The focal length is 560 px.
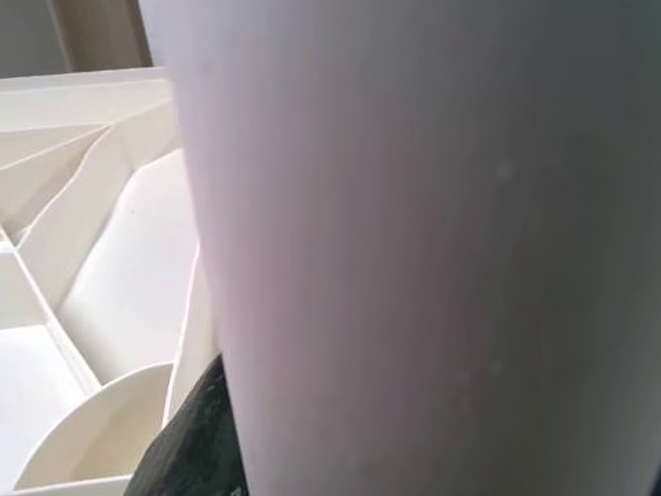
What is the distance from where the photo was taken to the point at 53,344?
0.653ft

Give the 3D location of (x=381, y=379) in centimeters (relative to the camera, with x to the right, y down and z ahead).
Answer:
(0.5, 1.2, 5.2)

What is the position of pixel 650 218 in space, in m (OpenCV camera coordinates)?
(0.027, -0.002, 0.046)

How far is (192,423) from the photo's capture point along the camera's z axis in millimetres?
66

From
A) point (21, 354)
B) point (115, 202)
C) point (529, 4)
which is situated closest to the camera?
point (529, 4)

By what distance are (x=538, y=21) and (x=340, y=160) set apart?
1.8 cm

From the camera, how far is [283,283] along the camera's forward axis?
0.052 meters

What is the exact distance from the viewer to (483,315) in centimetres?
4.8

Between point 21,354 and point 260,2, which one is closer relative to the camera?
point 260,2

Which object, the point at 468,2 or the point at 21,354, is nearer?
the point at 468,2

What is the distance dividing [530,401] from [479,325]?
1.0cm

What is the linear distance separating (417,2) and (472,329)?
2.7 centimetres

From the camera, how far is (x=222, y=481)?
60 mm

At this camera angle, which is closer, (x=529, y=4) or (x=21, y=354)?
(x=529, y=4)

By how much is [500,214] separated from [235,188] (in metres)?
0.023

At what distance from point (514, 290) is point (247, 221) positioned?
2.4 centimetres

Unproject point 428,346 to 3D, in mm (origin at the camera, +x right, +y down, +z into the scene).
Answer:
(9, 9, 50)

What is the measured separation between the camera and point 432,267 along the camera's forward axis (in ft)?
0.154

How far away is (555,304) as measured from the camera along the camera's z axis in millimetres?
48

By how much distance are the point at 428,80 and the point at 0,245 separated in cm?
27.7

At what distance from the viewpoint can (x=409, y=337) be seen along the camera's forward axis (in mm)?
50

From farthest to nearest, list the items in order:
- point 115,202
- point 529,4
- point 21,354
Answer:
1. point 115,202
2. point 21,354
3. point 529,4

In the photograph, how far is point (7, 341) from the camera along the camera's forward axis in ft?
0.675
